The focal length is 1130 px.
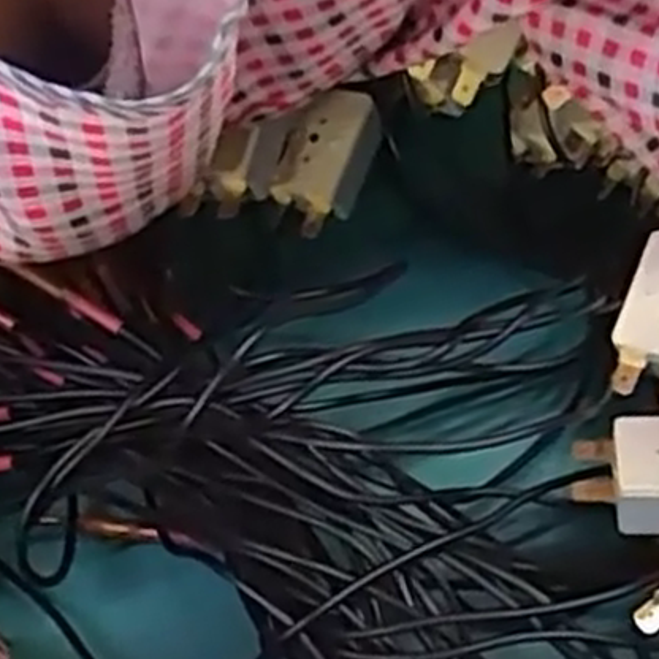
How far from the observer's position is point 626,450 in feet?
0.962

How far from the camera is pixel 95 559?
0.339 meters

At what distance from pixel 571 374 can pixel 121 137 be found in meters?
0.188

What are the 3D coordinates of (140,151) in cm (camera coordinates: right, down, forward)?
(-3.8, -3.5, 22.5)

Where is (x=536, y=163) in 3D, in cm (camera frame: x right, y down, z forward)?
(6.8, -5.5, 37.2)

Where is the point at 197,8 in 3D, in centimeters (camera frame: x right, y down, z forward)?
(-2.7, -6.7, 23.6)

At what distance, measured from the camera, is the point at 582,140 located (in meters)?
0.353

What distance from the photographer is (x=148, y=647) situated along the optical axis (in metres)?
0.339

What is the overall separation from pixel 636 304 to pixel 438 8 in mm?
100

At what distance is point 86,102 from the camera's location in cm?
20.1

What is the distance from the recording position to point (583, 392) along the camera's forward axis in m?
0.356

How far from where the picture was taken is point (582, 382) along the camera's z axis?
35.6 cm

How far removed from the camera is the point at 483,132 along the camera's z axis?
0.377 metres

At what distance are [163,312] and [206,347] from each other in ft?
0.093

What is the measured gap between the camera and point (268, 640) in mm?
281
